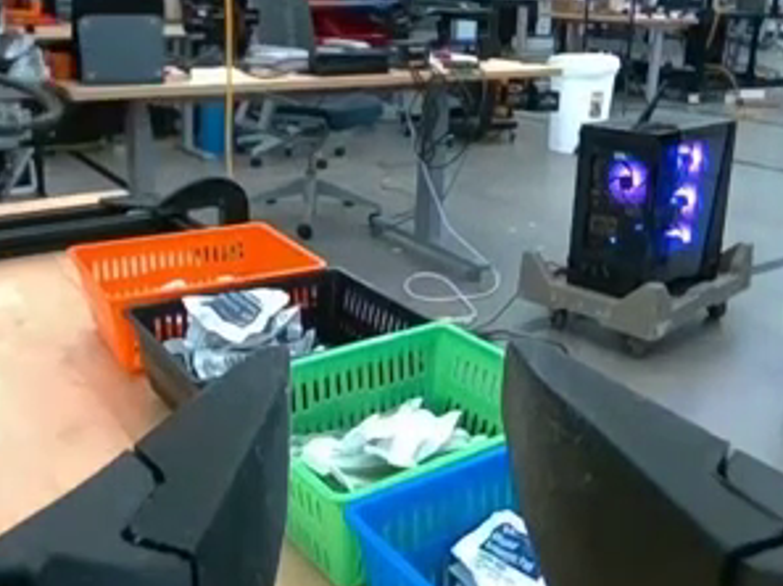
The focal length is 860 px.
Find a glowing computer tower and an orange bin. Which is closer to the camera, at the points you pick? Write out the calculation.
Glowing computer tower: at (657, 162), depth ≈ 222.6 cm
Orange bin: at (141, 273), depth ≈ 62.2 cm
Depths: 62.2 < 222.6
Closer to the camera: orange bin
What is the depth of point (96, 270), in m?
0.60
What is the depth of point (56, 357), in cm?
56.0
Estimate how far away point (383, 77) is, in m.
2.51
